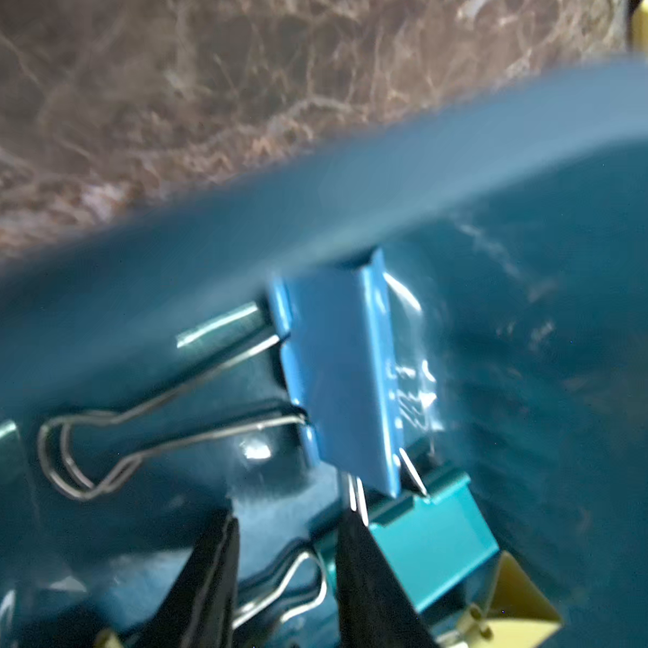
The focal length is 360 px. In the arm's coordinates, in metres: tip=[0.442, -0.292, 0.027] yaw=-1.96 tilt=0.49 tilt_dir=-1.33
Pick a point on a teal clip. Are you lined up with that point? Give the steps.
Teal clip: at (434, 536)
Going straight down, the gripper lands at: (279, 515)
Error right in the picture ~ 0.044 m
Error up in the picture ~ -0.011 m
Picture right, in the arm's axes = (cos(yaw), sin(yaw)) = (cos(-1.96), sin(-1.96)) = (-0.379, -0.925)
Picture up, in the arm's axes = (-sin(yaw), cos(yaw)) = (0.925, -0.379)
Move = error right * picture right + error up * picture up = 0.044 * (-0.379, -0.925) + (-0.011) * (0.925, -0.379) = (-0.027, -0.037) m
Target = tip + move = (0.442, -0.292) + (-0.027, -0.037) = (0.415, -0.329) m
Length of the move = sqrt((-0.027)**2 + (-0.037)**2) = 0.046 m
Lined up (within 0.02 m)? 0.046 >= 0.02, so no
